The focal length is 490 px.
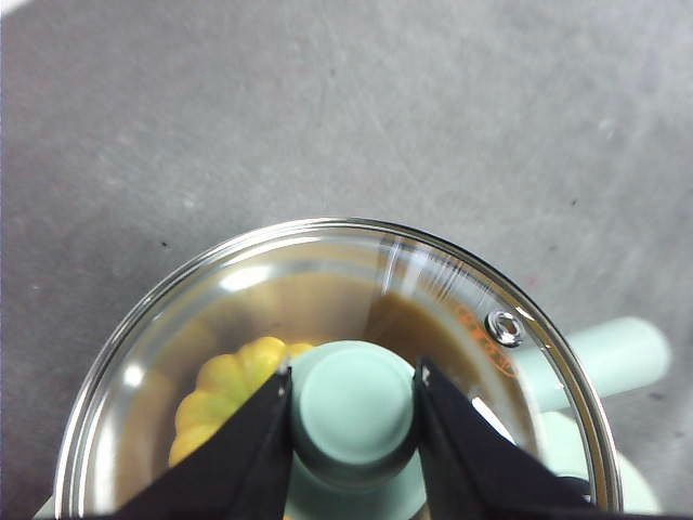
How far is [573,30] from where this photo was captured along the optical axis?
1.690 ft

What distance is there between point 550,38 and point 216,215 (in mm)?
385

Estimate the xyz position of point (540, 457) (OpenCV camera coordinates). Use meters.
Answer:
(0.057, 0.060, 0.150)

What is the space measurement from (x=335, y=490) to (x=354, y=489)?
0.035 feet

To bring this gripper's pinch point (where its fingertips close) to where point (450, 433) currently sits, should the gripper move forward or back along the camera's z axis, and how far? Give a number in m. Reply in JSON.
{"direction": "back", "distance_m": 0.037}

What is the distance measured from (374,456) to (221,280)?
88 mm

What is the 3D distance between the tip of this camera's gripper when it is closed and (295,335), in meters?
0.055

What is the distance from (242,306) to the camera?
0.167 m

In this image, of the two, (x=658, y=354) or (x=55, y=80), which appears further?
(x=55, y=80)

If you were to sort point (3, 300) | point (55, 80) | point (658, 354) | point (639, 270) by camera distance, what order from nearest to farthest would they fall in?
point (658, 354) < point (3, 300) < point (639, 270) < point (55, 80)

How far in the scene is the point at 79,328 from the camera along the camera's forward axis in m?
0.320

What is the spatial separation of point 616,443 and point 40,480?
346 mm

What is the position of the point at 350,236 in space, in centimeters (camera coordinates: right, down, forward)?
(-0.2, -0.9, 17.8)

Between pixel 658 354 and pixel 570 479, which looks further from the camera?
pixel 658 354

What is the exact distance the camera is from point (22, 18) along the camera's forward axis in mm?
455

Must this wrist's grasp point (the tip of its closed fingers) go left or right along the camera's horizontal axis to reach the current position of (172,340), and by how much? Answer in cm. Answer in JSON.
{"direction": "left", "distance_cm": 5.9}

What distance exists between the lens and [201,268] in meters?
0.163

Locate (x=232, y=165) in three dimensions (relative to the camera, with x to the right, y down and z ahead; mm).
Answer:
(-98, -76, 393)

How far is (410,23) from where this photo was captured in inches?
19.66

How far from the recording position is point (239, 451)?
0.271 ft

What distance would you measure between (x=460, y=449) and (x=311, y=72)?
42.7cm

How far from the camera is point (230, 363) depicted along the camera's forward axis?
164 mm

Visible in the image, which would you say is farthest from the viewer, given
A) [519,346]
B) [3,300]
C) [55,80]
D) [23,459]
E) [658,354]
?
[55,80]

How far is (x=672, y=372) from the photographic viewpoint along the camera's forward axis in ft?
1.121

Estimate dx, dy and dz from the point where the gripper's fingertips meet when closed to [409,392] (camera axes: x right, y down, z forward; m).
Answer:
(0.011, 0.000, -0.015)

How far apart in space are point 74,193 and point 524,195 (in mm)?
350

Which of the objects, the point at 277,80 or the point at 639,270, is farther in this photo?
the point at 277,80
